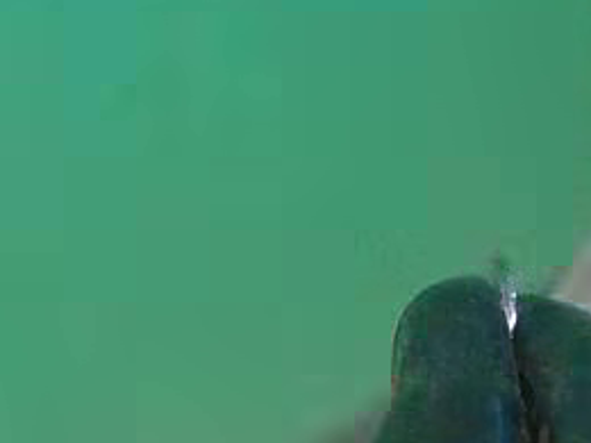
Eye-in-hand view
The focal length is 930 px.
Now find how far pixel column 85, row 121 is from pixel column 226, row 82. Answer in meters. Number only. 0.036
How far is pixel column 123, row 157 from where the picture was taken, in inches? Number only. 8.7
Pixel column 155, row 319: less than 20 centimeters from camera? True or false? false
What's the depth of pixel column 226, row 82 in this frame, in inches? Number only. 9.1
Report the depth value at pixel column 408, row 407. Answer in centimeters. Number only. 7.2
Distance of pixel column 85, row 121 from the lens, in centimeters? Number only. 21.4
